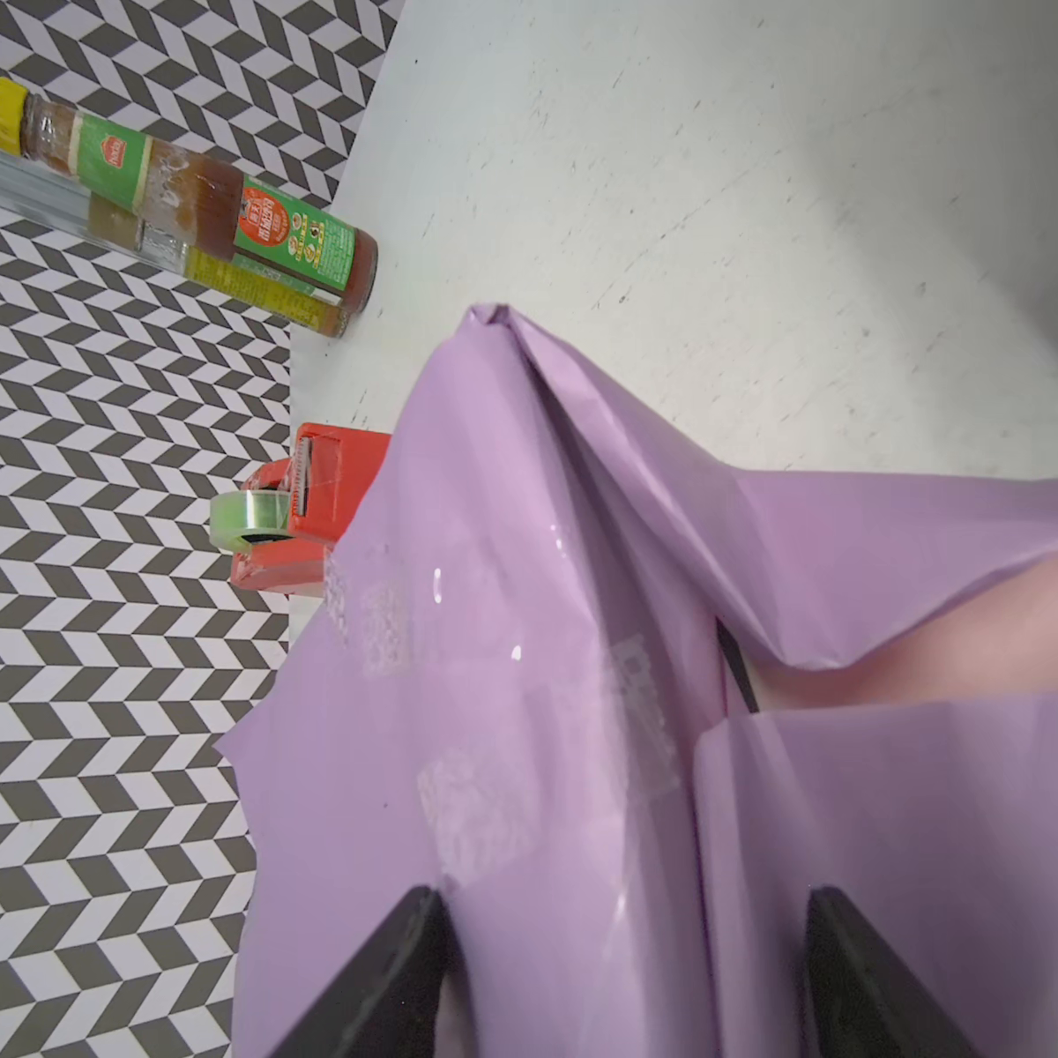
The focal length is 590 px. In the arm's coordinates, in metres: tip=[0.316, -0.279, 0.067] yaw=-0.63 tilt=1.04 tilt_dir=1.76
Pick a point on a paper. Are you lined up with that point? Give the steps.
Paper: pixel (531, 642)
Where the gripper would land, going straight down: (602, 906)
Error right in the image ≈ 0.007 m, after correcting for the viewing angle (in raw pixels, the point is left of the landing spot)
Error up in the image ≈ 0.038 m
Image right, in the arm's axes = (cos(yaw), sin(yaw)) = (cos(-0.63), sin(-0.63)) = (0.808, -0.589)
Image up, in the arm's axes = (-sin(yaw), cos(yaw)) = (0.589, 0.808)
Move = error right × image right + error up × image up = 0.007 × (0.808, -0.589) + 0.038 × (0.589, 0.808) = (0.028, 0.027) m
Target = tip + move = (0.316, -0.279) + (0.028, 0.027) = (0.344, -0.252) m
Distance to move = √(0.028² + 0.027²) = 0.039 m
Lined up (within 0.02 m)? 0.039 ≥ 0.02, so no
